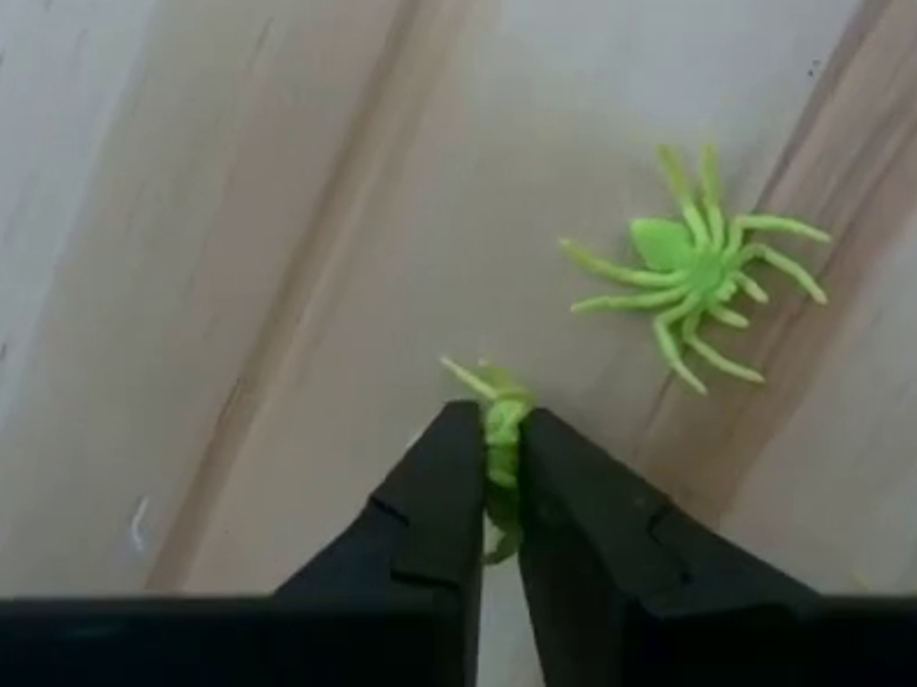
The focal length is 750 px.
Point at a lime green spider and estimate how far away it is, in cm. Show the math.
Pixel: (497, 423)
Endpoints: (484, 361), (522, 541)
Size in the image = √((522 − 484)² + (541 − 361)²) = 184 px
Physical size ≈ 2.6 cm
Depth = focal length × physical size / size in the image = 750 × 2.6 / 184 = 10.6 cm
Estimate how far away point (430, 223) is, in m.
0.104
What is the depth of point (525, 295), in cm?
10.5
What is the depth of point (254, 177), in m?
0.104
